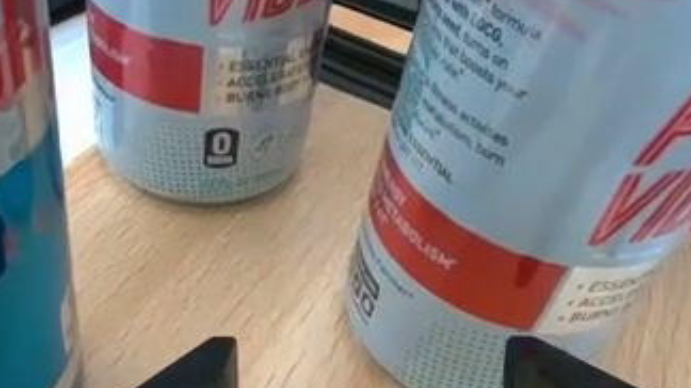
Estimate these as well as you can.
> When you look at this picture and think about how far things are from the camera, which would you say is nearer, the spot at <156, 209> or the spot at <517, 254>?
The spot at <517, 254>.
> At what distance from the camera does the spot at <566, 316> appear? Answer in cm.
Roughly 11.9 cm.
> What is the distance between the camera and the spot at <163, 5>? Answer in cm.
The spot at <163, 5> sits about 13.8 cm away.
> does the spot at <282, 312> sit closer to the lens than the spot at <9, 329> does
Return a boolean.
False
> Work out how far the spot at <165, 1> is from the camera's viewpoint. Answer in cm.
Roughly 13.8 cm.
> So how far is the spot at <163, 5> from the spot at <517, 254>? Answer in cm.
Around 8.4 cm.
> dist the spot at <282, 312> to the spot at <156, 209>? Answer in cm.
Straight line: 4.4 cm.
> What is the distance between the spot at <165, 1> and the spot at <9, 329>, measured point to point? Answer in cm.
About 7.5 cm apart.
